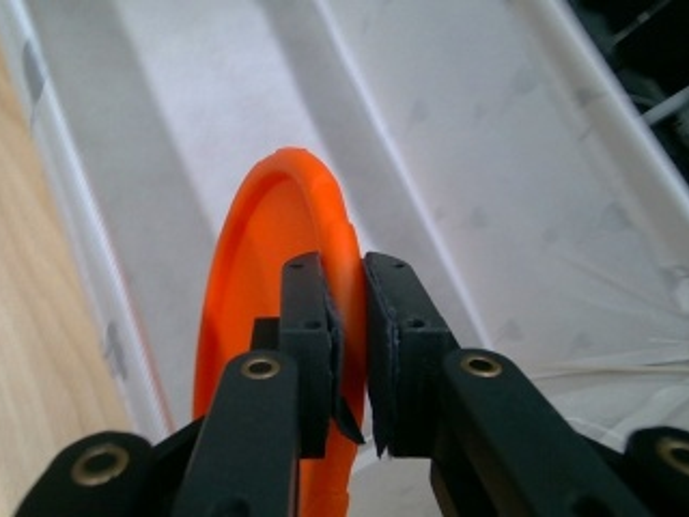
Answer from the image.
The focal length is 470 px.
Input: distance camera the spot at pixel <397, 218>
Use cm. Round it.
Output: 41 cm.
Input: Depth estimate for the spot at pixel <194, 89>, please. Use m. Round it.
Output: 0.38 m.
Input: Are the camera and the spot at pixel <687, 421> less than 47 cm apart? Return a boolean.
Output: True
